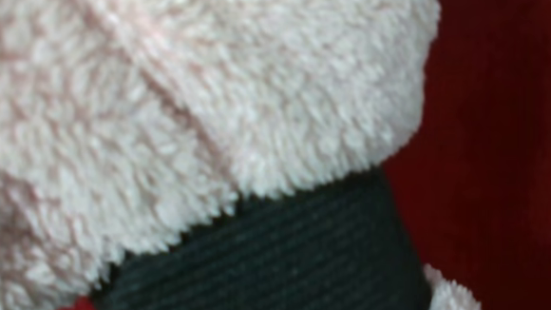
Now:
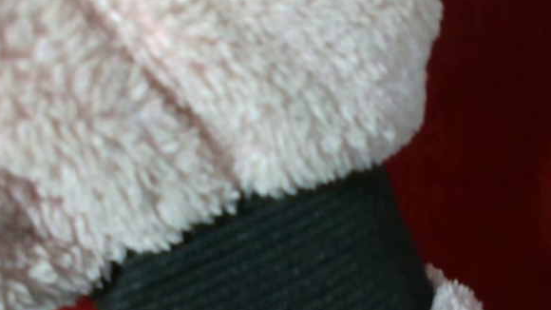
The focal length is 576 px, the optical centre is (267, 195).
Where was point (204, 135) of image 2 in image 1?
moved
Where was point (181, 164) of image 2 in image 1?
moved
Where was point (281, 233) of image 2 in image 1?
moved
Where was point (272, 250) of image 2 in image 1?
moved
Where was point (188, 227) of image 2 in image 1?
moved
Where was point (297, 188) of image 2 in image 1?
moved
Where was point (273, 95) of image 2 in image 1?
moved
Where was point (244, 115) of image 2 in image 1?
moved
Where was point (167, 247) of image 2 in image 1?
moved
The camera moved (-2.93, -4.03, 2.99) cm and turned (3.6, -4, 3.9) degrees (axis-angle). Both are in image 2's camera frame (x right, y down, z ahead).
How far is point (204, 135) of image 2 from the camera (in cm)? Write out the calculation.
Match in image 1: it moved, so can't triangulate
Depth by eye ≈ 7.5 cm
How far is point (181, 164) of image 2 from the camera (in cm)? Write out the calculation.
Match in image 1: it moved, so can't triangulate
Depth by eye ≈ 7.3 cm
